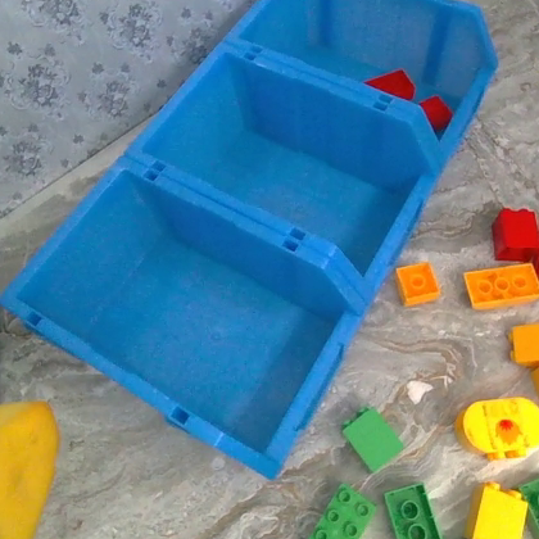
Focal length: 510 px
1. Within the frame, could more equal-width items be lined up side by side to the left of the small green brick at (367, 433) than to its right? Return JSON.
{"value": "yes"}
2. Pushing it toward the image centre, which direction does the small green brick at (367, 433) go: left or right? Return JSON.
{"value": "left"}
